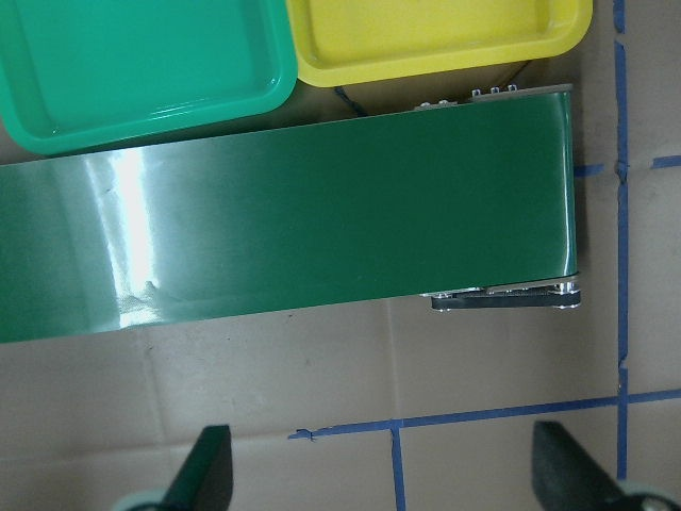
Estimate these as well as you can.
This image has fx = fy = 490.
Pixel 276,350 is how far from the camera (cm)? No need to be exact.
Somewhere near 50 cm.
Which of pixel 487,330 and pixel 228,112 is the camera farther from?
Pixel 487,330 sits farther back.
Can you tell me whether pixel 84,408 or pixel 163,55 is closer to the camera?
Pixel 163,55 is closer to the camera.
